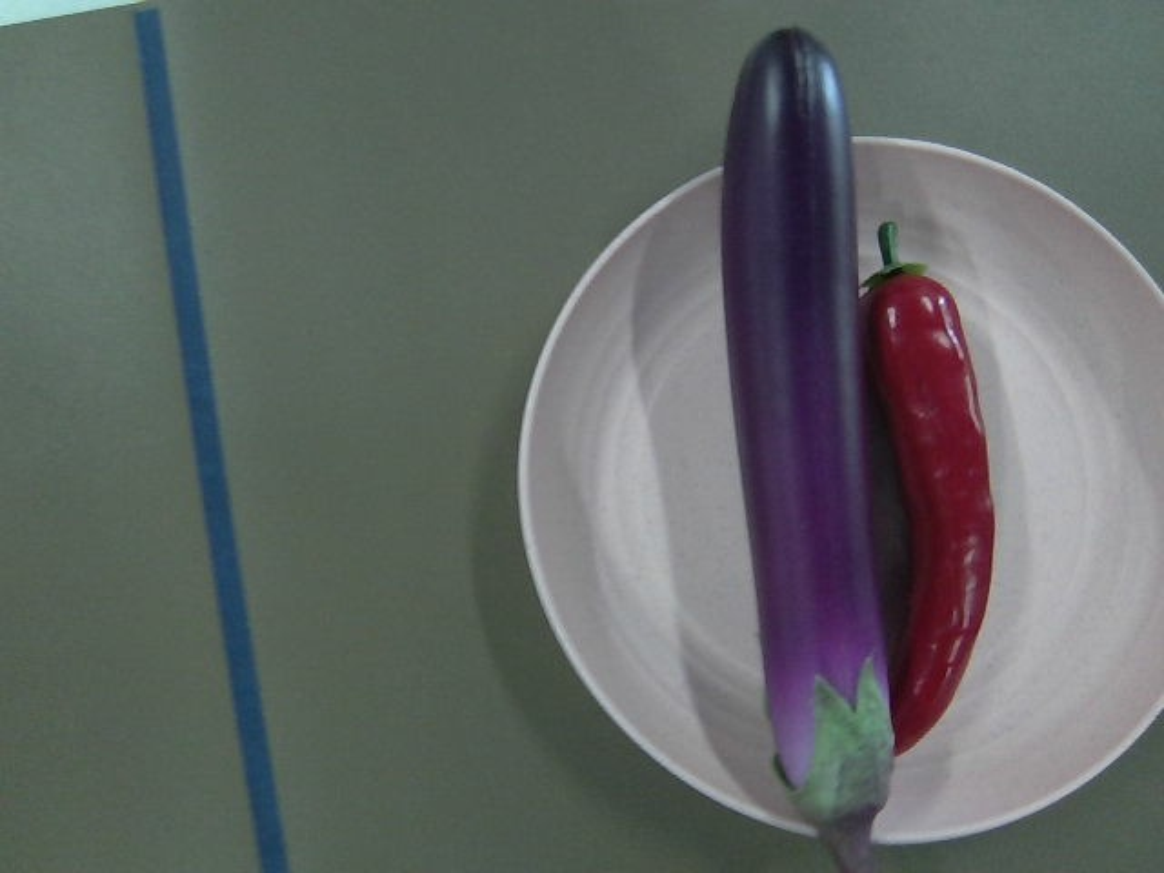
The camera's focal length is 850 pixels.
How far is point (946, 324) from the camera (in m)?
0.28
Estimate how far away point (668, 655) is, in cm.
28.0
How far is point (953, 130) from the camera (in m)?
0.29
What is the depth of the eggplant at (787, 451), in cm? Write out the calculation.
Actual span ~ 3.7 cm
Edge pixels: (740, 455), (867, 446)
Span in the image = sqrt((867 - 740)**2 + (455 - 446)**2) = 127 px
Depth = focal length * actual span / span in the image = 850 * 3.7 / 127 = 24.8 cm
